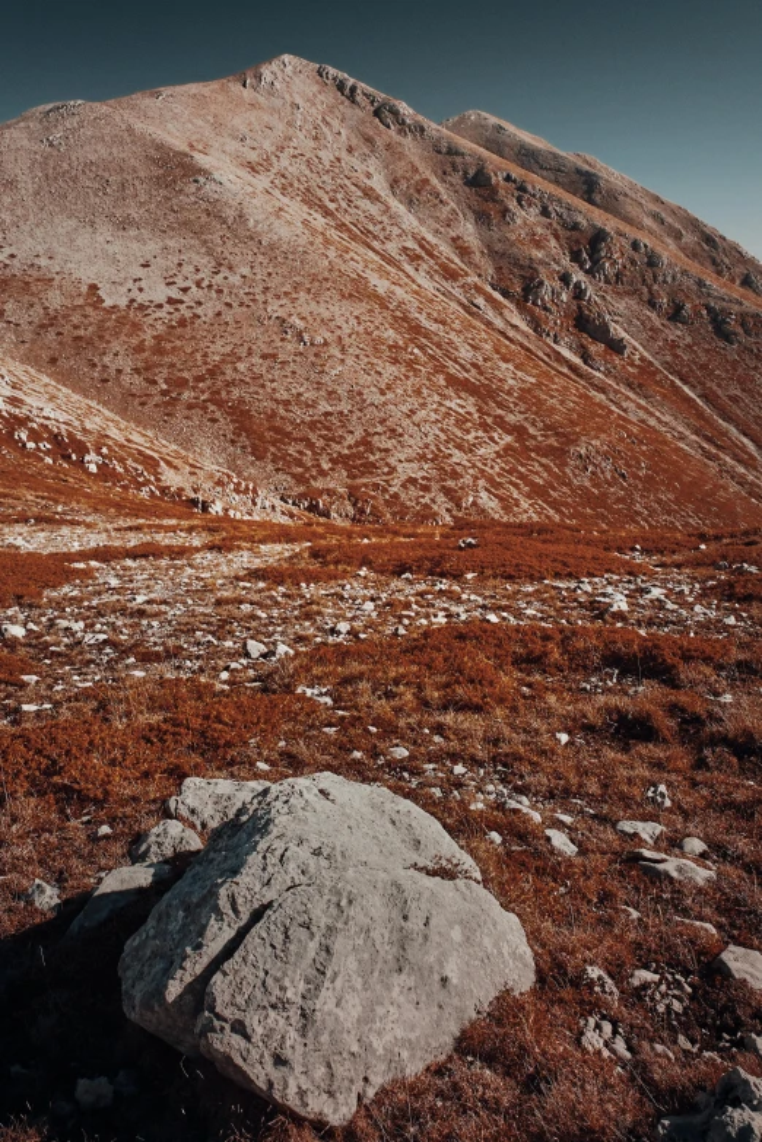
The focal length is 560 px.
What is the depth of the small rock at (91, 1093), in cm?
462.9
